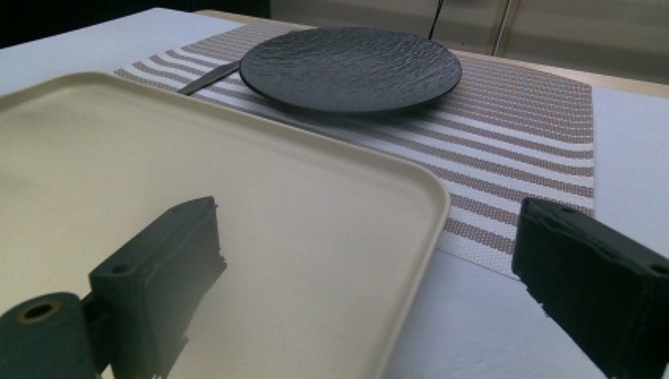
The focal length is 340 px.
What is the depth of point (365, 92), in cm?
30.5
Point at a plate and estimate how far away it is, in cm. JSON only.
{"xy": [352, 67], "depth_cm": 34.9}
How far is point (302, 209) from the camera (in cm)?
20.2
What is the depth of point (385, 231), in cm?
18.8
